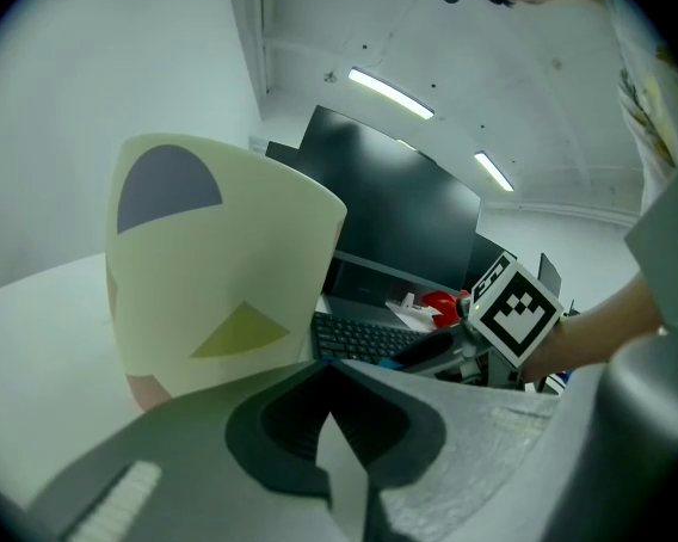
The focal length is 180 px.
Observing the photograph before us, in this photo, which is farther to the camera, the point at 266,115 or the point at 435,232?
the point at 266,115

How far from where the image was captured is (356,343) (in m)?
0.273

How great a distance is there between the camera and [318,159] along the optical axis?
13.16 inches

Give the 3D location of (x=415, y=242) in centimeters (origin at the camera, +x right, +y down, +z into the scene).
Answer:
(18.7, -6.8, 42.1)

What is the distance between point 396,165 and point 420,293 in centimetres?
46.2

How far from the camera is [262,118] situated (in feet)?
7.833

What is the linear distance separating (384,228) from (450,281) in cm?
25.7

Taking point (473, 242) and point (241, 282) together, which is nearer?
point (241, 282)

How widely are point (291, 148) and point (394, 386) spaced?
73.3cm

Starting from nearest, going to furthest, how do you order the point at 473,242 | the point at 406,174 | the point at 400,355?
the point at 400,355 < the point at 406,174 < the point at 473,242

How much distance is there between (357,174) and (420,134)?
11.820 feet

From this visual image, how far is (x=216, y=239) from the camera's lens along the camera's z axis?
0.195ft

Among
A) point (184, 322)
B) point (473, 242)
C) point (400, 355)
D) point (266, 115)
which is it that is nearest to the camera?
point (184, 322)

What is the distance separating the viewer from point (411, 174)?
0.392m

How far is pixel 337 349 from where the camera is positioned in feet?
0.799

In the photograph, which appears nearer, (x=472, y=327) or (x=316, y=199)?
(x=316, y=199)

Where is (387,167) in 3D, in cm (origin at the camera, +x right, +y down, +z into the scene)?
(11.3, -23.5, 37.4)

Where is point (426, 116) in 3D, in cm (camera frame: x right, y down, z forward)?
(118.4, -200.9, 181.6)

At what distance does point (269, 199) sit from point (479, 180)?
4873 millimetres

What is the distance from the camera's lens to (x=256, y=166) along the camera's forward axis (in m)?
0.058

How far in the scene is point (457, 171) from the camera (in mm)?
3271

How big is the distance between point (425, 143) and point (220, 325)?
4138mm

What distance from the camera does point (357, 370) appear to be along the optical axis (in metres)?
0.091
